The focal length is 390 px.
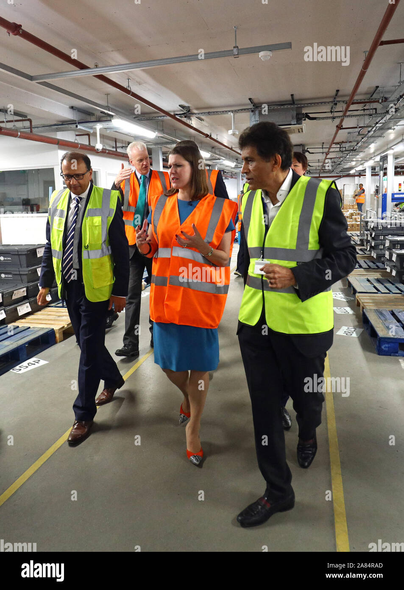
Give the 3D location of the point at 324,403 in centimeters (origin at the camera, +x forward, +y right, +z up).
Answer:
(347, 108, -96)

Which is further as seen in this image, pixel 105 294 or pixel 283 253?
pixel 105 294

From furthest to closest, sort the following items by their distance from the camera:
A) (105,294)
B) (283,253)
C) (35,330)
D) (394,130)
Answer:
1. (394,130)
2. (35,330)
3. (105,294)
4. (283,253)

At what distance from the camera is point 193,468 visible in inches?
103

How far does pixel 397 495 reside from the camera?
2.33 meters

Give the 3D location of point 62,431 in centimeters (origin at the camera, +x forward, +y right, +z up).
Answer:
(312, -111, -108)

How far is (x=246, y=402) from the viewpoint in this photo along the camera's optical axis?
355 cm

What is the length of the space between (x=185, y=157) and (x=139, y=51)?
18.5 feet

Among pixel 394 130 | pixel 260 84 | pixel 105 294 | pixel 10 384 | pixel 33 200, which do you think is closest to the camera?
pixel 105 294

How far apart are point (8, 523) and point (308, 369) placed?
73.3 inches

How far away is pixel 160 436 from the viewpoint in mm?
3014

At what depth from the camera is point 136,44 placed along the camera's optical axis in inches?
256

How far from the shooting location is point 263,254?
2021 millimetres

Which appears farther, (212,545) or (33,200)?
(33,200)

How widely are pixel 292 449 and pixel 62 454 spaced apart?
1.64m

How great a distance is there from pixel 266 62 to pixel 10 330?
22.4 ft

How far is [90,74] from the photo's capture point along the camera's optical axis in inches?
244

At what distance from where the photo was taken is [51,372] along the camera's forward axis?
430 centimetres

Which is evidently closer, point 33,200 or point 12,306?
point 12,306

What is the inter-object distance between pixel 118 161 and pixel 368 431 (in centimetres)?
1504

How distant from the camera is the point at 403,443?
287 cm

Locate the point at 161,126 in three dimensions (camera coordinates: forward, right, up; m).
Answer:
(13.09, -1.34, 5.60)

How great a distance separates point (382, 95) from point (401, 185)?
16.3 m
